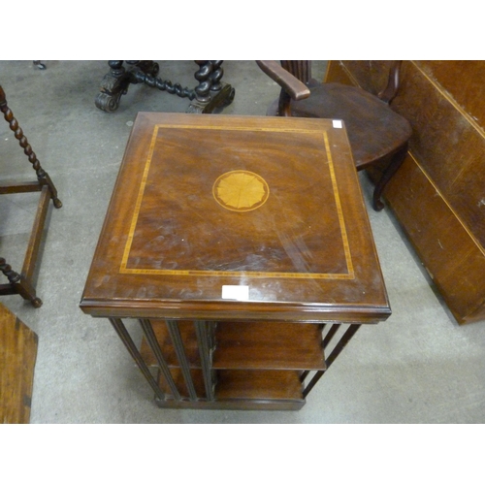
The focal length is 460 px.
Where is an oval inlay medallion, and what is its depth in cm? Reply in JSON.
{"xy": [241, 190], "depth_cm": 92.5}
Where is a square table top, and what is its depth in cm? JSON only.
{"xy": [238, 223], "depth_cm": 87.2}
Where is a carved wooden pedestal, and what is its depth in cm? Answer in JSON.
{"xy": [147, 75], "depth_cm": 192.7}
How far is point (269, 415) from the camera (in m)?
1.199
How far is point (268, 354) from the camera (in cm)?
98.0
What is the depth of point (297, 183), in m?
0.942
